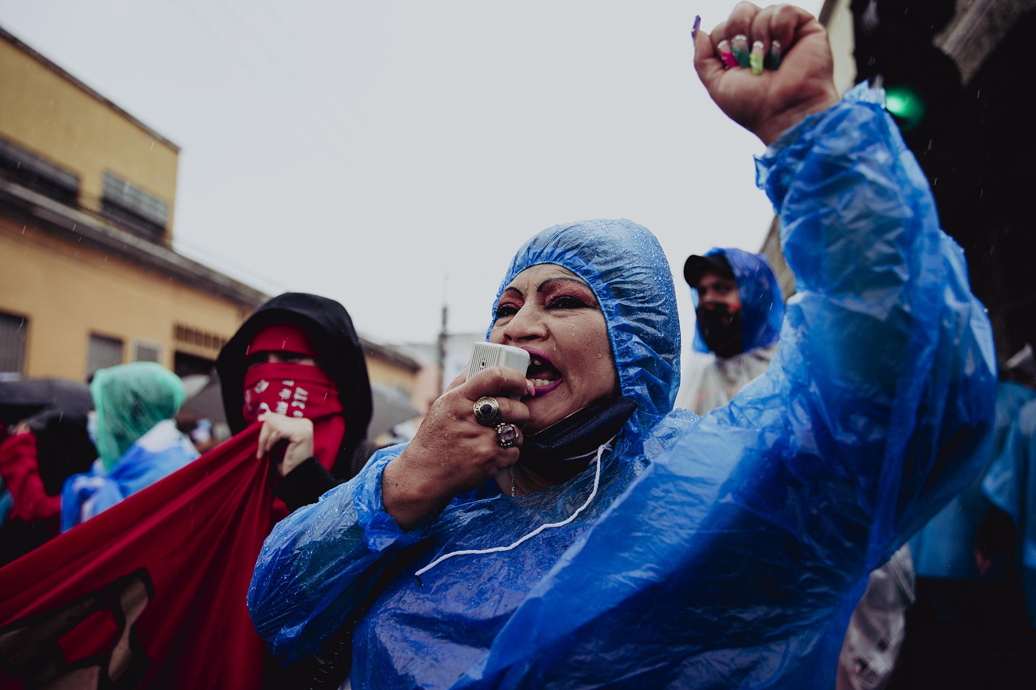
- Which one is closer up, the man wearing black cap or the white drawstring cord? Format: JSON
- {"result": "white drawstring cord"}
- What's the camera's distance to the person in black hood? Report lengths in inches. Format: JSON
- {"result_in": 47.1}
